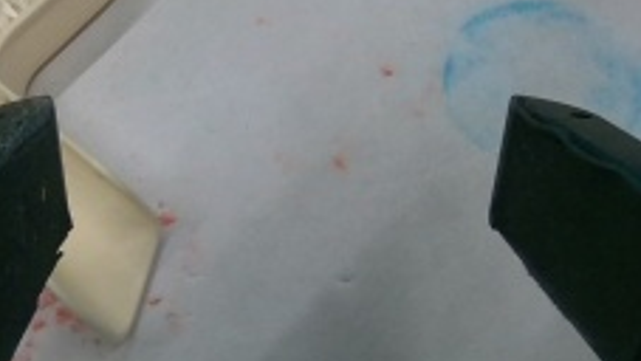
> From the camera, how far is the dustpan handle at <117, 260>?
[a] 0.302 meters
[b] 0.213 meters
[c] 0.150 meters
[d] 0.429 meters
c
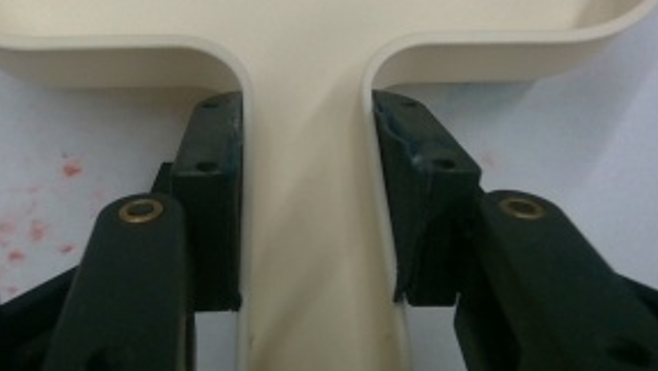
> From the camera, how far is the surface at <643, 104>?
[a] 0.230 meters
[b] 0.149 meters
b
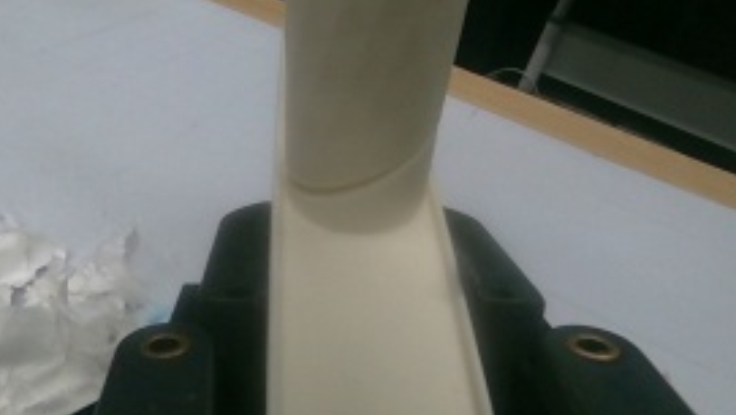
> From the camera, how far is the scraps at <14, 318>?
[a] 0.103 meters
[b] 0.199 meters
b
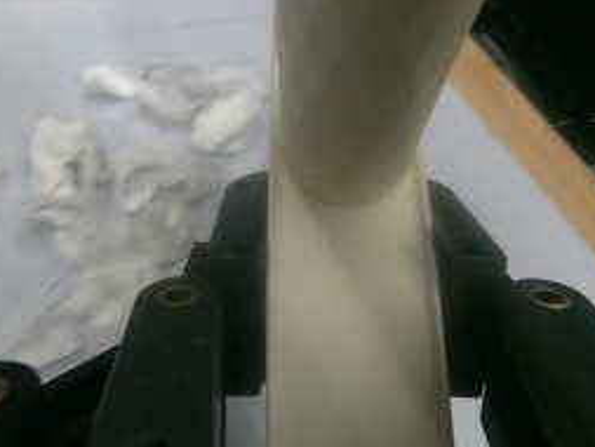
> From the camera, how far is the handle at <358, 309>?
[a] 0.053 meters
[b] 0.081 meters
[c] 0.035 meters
b
